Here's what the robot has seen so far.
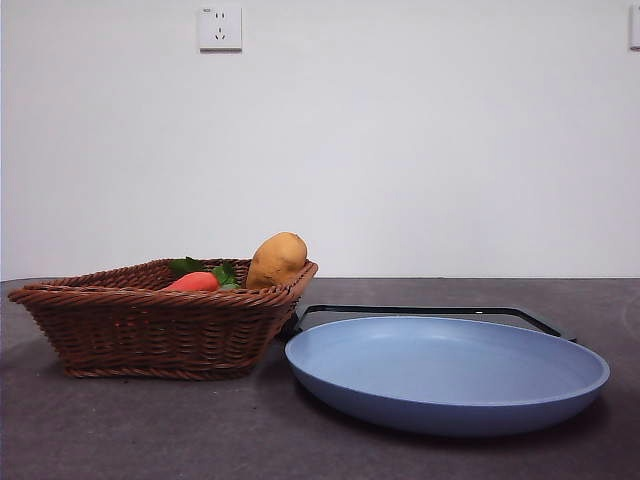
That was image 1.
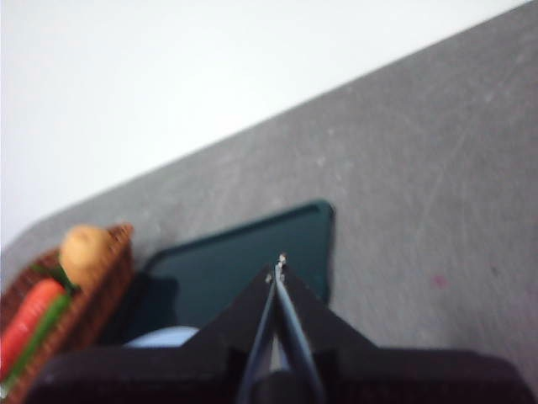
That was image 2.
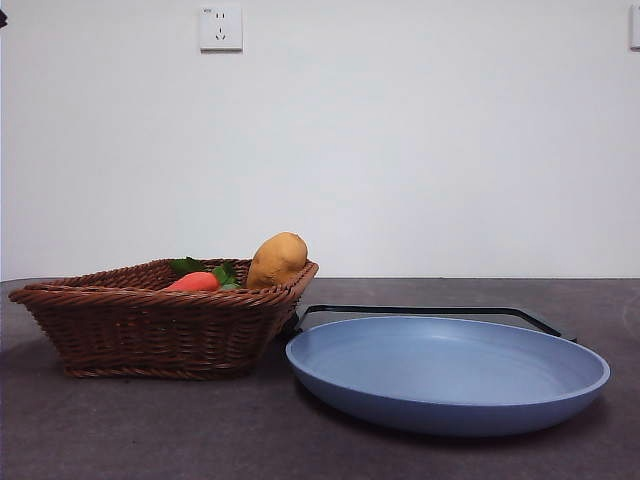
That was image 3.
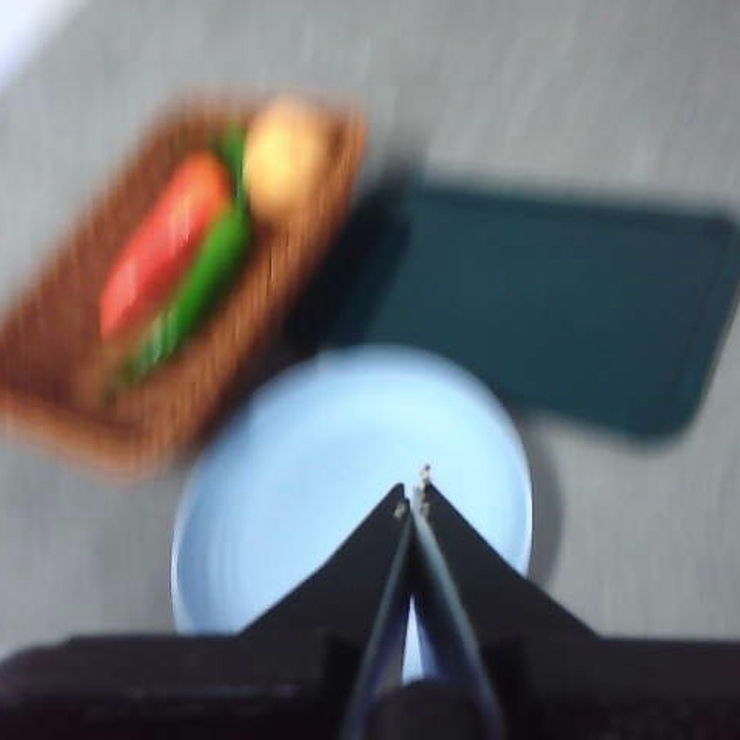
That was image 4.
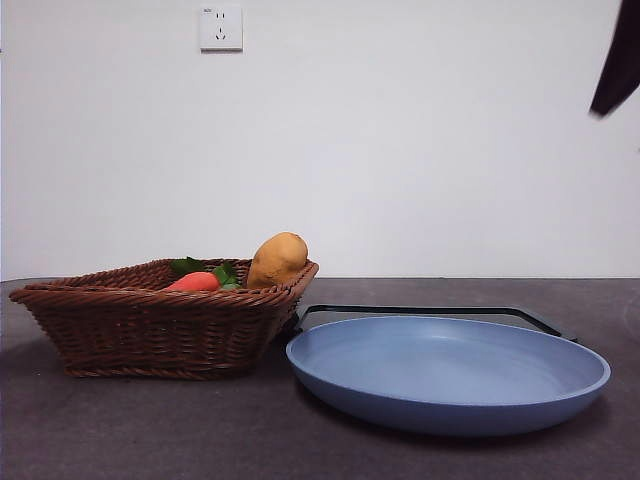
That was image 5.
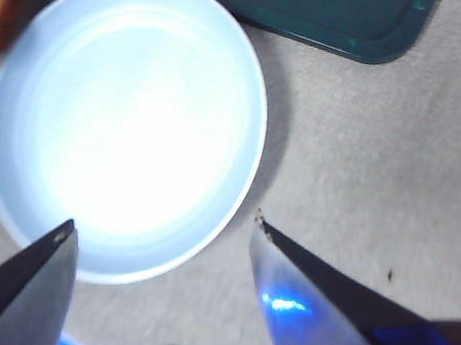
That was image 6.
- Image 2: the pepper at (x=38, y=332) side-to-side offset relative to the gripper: 275 mm left
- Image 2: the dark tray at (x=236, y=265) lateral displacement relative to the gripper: 42 mm left
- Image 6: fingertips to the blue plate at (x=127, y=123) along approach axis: 198 mm
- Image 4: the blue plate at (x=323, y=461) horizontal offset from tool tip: 55 mm left
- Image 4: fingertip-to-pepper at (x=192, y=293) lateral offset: 153 mm left
